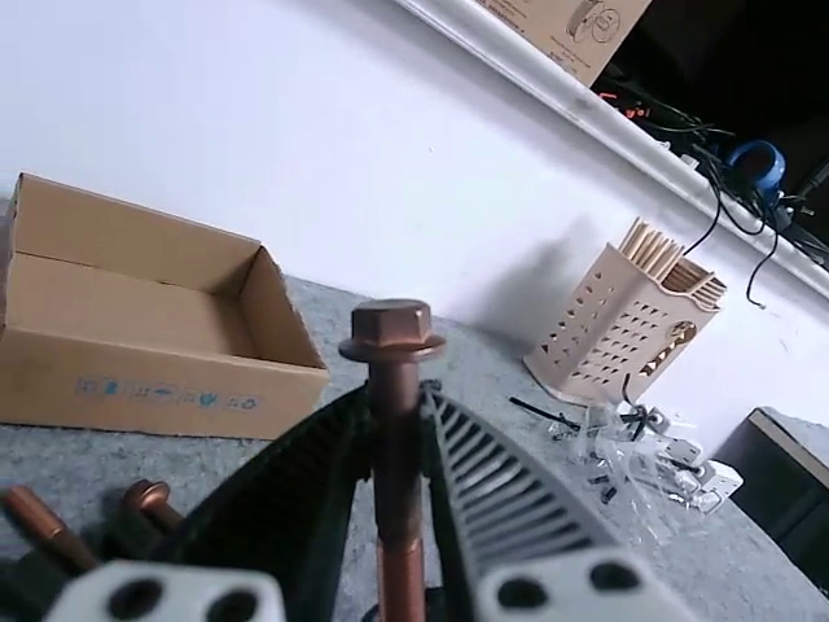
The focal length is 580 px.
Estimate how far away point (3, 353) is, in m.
0.230
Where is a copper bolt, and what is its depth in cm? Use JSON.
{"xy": [23, 504], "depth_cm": 22.1}
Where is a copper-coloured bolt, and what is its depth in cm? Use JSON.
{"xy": [145, 498], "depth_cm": 24.2}
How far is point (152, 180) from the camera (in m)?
0.432
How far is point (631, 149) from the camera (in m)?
0.711
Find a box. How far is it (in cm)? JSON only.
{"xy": [153, 323], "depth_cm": 36.4}
